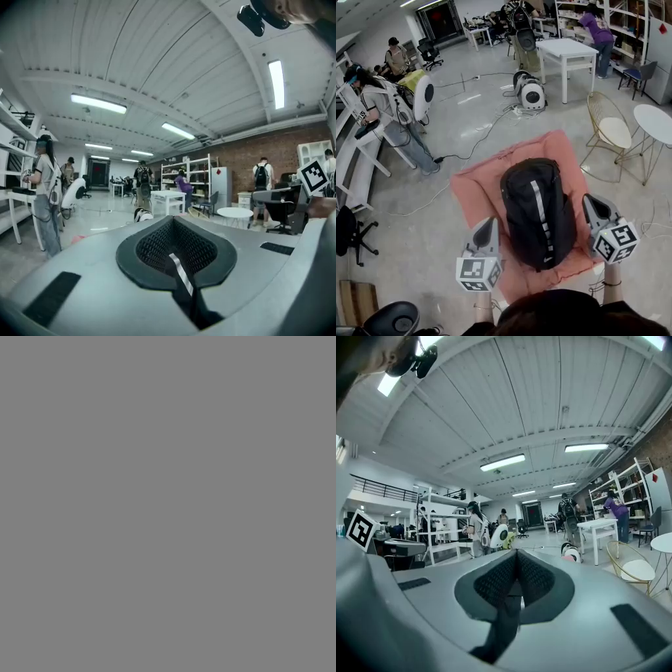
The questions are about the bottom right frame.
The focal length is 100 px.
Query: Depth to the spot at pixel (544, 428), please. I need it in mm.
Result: The camera is 1720mm from the spot at pixel (544, 428).
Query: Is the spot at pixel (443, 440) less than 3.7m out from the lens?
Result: Yes
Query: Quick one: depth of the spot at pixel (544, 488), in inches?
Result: Its depth is about 211.5in.
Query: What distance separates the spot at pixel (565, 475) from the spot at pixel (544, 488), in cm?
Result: That's roughly 151.4cm.
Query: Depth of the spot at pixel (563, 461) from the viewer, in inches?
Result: Roughly 115.1in.
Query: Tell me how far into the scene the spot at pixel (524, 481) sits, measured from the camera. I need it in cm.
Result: It's about 466.6cm away.
